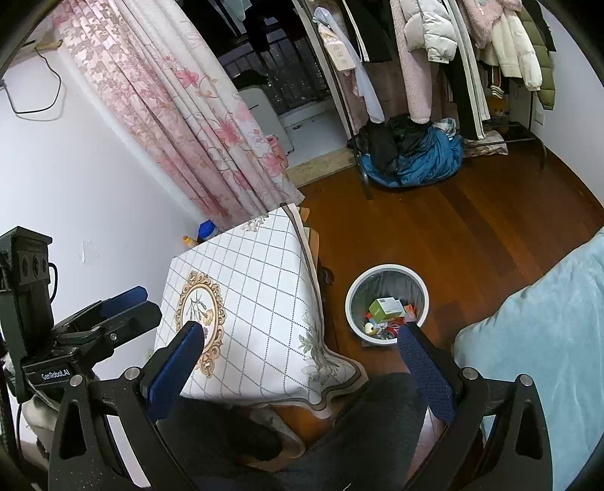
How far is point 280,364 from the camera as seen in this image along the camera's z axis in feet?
1.56

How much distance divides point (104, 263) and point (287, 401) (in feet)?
3.16

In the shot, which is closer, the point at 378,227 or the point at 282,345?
the point at 282,345

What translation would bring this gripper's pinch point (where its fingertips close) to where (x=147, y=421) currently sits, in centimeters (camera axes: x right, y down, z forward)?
(-4.7, 1.3, -8.4)

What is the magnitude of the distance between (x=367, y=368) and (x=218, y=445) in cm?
59.2

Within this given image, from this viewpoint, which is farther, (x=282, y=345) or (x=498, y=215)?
(x=498, y=215)

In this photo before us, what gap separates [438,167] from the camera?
97.9cm

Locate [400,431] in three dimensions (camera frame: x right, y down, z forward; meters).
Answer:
(0.157, 0.273, 0.262)

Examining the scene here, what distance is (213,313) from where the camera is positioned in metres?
0.63

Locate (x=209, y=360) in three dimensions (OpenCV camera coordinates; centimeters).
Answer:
(-24.5, 27.9, 55.1)

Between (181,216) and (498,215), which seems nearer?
(498,215)

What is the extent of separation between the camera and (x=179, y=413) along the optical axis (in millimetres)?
427

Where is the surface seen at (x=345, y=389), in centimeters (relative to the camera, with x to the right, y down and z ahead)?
(11.2, 33.1, 50.9)

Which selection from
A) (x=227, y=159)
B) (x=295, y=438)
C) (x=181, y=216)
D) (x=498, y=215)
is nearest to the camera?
(x=295, y=438)

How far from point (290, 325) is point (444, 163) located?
1098mm

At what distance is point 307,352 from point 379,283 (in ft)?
1.23

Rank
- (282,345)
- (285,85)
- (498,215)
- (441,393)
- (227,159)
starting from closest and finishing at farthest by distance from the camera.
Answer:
(441,393) < (282,345) < (498,215) < (227,159) < (285,85)

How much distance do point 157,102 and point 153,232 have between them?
72.8 centimetres

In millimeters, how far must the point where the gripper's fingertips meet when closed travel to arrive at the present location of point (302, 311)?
414

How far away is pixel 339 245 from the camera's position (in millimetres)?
1149

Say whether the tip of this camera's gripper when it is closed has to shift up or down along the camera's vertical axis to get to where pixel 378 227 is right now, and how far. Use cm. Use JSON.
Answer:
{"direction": "up", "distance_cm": 18.2}

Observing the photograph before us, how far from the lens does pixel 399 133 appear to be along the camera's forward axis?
96.8 cm

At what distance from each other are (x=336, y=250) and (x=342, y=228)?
143 millimetres

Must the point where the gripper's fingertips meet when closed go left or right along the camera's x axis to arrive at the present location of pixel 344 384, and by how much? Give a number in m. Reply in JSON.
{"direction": "right", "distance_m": 0.106}

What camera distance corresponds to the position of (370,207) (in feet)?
3.94

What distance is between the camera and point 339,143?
5.642 feet

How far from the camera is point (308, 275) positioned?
2.109ft
